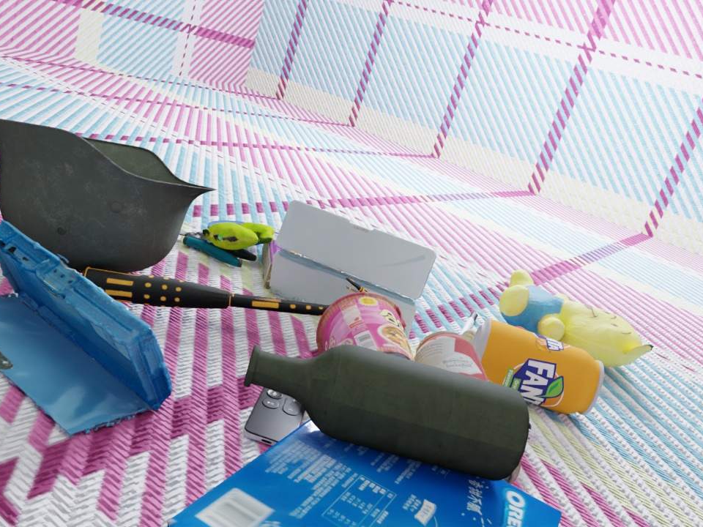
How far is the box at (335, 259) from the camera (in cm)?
84.3
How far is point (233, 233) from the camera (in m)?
1.039
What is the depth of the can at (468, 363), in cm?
62.5
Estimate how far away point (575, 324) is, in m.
0.949
